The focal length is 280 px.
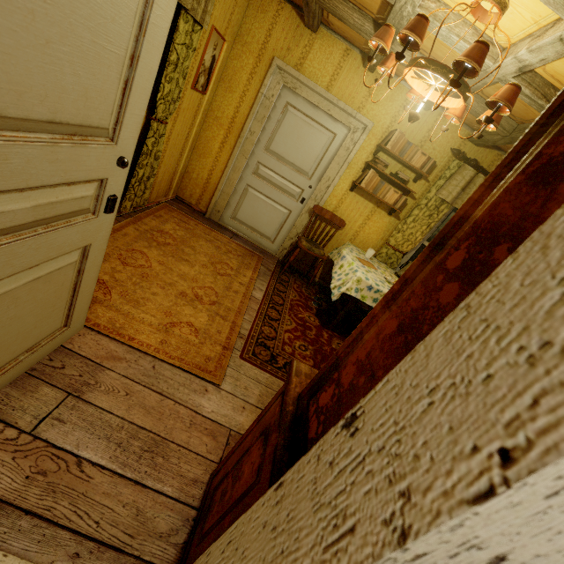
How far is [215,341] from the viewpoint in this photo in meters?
2.43

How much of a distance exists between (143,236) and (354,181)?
283 centimetres

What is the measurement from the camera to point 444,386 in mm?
371

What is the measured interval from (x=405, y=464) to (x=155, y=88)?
339cm

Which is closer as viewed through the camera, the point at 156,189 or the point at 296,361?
the point at 296,361

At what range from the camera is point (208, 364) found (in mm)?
2195

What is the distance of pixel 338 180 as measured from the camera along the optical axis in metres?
4.13

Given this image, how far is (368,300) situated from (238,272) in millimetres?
1640

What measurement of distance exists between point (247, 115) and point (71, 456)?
13.5 ft

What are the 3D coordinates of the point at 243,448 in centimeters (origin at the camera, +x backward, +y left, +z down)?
(-131, 18, 77)

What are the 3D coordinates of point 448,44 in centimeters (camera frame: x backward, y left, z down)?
(-214, -126, -181)

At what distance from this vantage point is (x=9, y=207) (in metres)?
0.92

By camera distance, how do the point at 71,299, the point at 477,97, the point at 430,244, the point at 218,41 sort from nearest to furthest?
the point at 430,244
the point at 71,299
the point at 477,97
the point at 218,41

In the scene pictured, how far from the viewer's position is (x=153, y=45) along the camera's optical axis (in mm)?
1121

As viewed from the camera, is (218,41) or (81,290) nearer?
(81,290)

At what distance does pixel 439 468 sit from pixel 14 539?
5.30 feet

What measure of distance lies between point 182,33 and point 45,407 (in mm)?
2974

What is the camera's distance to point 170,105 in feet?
9.38

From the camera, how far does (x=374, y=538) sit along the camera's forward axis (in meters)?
0.35

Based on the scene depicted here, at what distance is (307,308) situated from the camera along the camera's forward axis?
150 inches

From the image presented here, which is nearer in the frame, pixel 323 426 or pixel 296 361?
pixel 323 426

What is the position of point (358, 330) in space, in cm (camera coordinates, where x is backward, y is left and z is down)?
(-90, -24, 15)

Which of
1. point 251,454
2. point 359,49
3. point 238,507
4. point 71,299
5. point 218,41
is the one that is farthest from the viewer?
point 359,49
